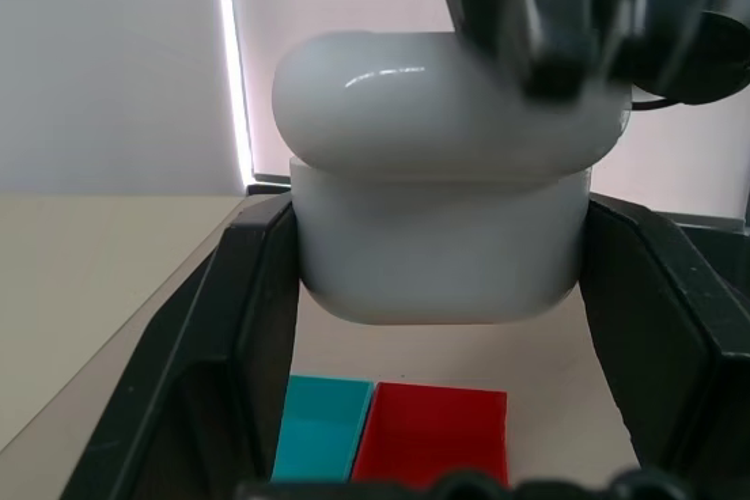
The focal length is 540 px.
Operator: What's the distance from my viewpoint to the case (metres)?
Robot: 0.082
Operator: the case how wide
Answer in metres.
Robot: 0.048
